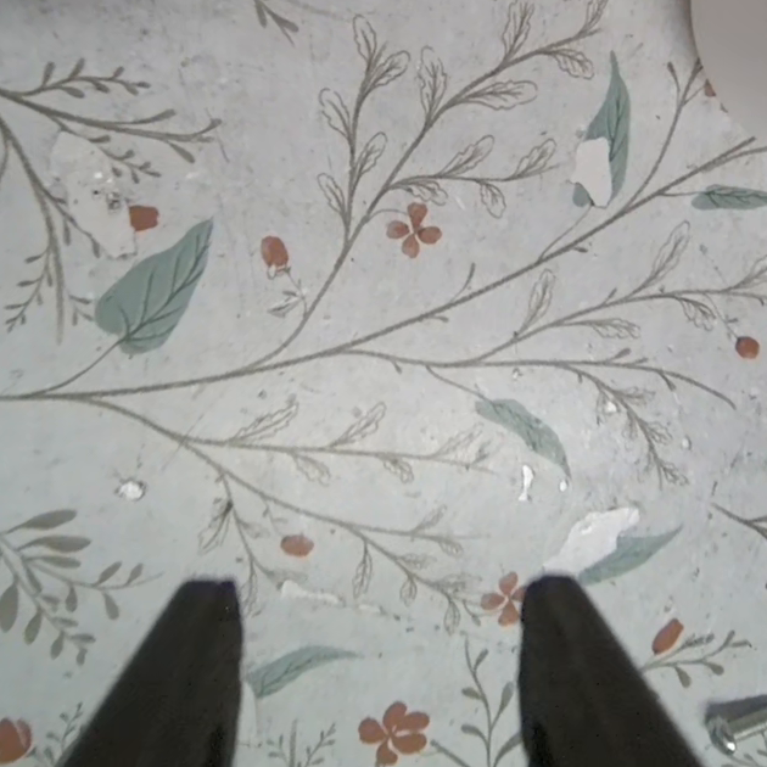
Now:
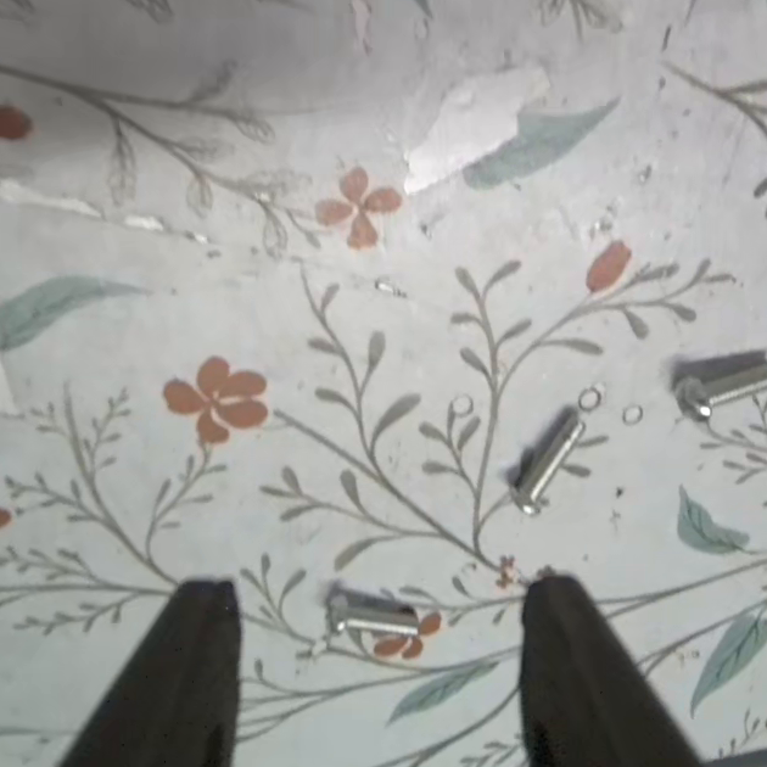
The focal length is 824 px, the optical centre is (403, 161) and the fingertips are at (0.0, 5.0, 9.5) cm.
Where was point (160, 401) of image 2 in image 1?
[355, 733]
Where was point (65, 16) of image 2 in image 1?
[348, 480]
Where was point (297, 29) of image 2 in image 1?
[487, 486]
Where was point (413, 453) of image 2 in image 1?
out of view
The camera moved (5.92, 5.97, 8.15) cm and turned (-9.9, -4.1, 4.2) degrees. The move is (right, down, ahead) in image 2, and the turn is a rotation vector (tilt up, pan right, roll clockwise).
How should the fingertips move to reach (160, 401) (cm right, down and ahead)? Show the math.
Match in image 1: (355, 733)
Lens distortion: small
Corrected for the turn = (355, 733) rotated by (9.9, 4.1, -4.2) degrees = (449, 543)
Disparity in x = 449 - 160 = 289 px
Pixels from centre = 449 - 403 = 46 px
Depth = (focal length · move right - pixels from centre · move ahead) / disparity = (824 · 5.92 - 46 · 8.15) / 289 = (4878.08 - 374.9) / 289 = 4503.18 / 289 = 15.6 cm
Right of the camera ≈ -4.6 cm
Down from the camera ≈ 4.3 cm
From the fingertips = (right, down, depth) - fingertips = (-4.6, 4.3, 15.6) - (0.0, 5.0, 9.5) = (-4.6, -0.7, 6.1) cm
Between the fingers? no
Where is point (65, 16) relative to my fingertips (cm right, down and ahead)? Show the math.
Match in image 1: (348, 480)
Lens distortion: small
Corrected for the turn = (348, 480) rotated by (9.9, 4.1, -4.2) degrees = (426, 326)
Disparity in x = 426 - 65 = 361 px
Pixels from centre = 426 - 403 = 23 px
Depth = (focal length · move right - pixels from centre · move ahead) / disparity = (824 · 5.92 - 23 · 8.15) / 361 = (4878.08 - 187.45) / 361 = 4690.63 / 361 = 13.0 cm
Right of the camera ≈ -5.3 cm
Down from the camera ≈ -2.1 cm
From the fingertips = (right, down, depth) - fingertips = (-5.3, -2.1, 13.0) - (0.0, 5.0, 9.5) = (-5.3, -7.1, 3.5) cm
Between the fingers? no
